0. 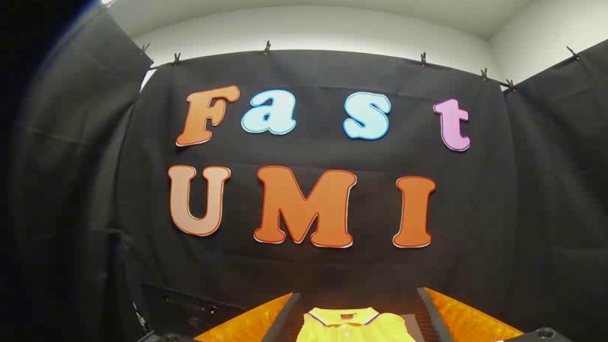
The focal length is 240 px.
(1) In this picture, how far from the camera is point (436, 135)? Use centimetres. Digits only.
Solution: 93.7
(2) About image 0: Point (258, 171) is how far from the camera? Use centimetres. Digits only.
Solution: 93.4
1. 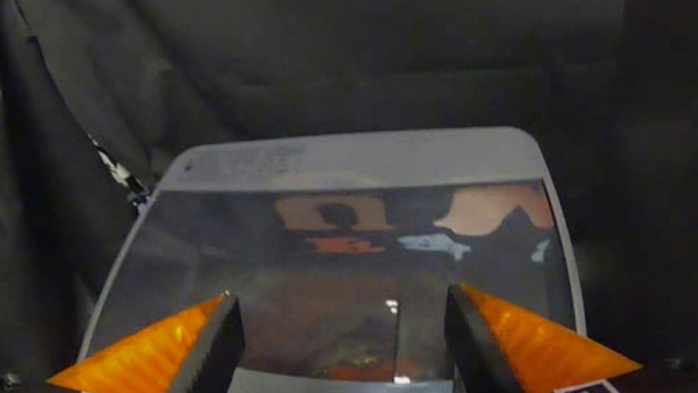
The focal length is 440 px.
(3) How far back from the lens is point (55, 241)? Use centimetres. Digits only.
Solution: 73.1
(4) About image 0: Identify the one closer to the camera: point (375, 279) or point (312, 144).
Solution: point (375, 279)
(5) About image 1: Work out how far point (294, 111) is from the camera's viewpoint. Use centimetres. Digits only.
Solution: 77.9
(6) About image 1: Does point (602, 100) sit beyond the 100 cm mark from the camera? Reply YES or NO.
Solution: NO
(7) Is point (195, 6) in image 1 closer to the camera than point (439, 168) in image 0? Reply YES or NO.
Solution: YES
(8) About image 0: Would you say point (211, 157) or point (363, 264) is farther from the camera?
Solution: point (211, 157)
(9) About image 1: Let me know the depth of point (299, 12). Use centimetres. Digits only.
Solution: 61.0
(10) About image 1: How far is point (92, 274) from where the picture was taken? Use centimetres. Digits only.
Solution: 83.7
